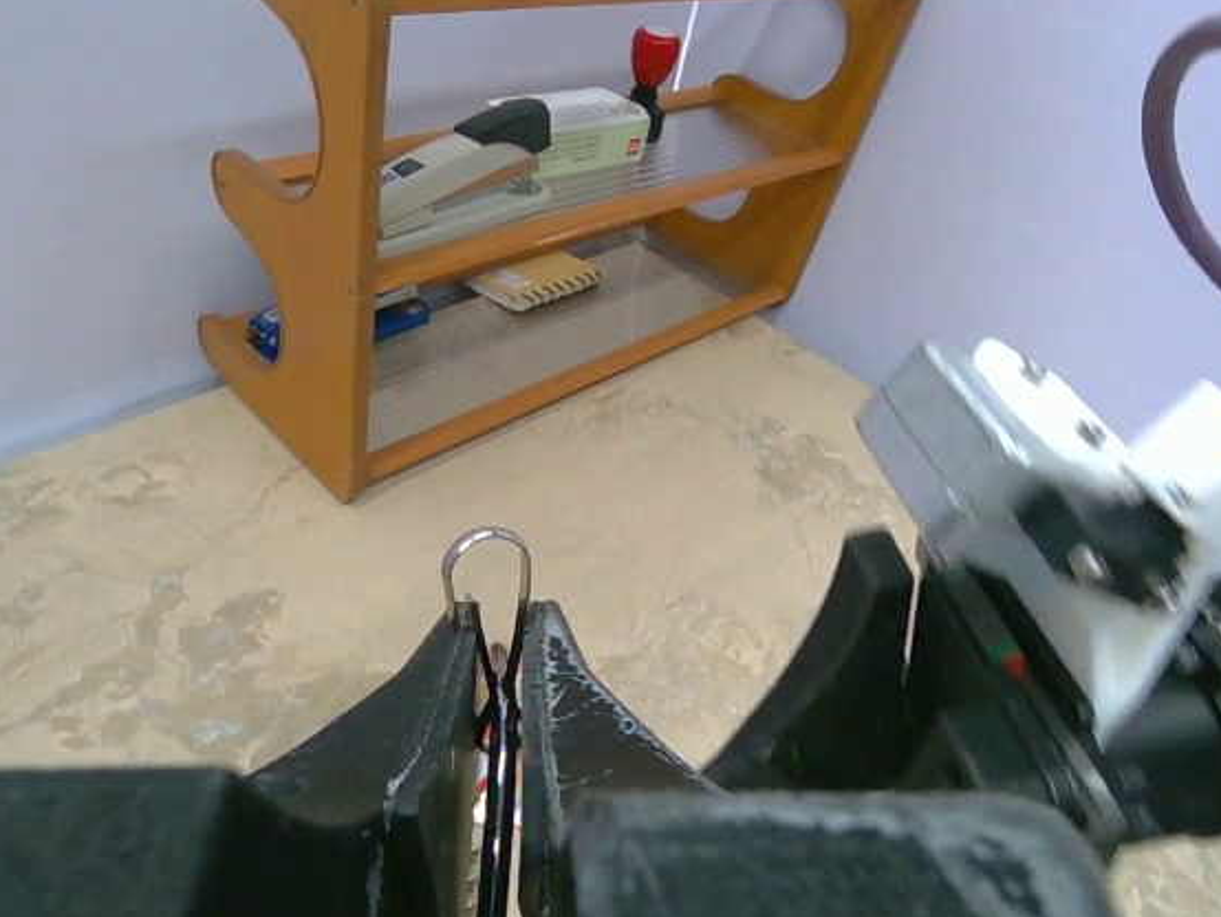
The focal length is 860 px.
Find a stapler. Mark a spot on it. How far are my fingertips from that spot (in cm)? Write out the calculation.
Where the fingertips would meet: at (505, 621), depth ≈ 14.8 cm
Stapler: at (461, 184), depth ≈ 48.5 cm
Forward = object depth − fingertip depth = 48.5 − 14.8 = 33.7 cm
Right of the fingertips ≈ -4.4 cm
Down from the fingertips ≈ -19.1 cm
Straight-line distance = √(forward² + right² + down²) = √(33.7² + (-4.4)² + (-19.1)²) = 39.0 cm
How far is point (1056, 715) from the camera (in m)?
0.172
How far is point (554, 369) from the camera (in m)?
0.678
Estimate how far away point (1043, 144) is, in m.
0.614
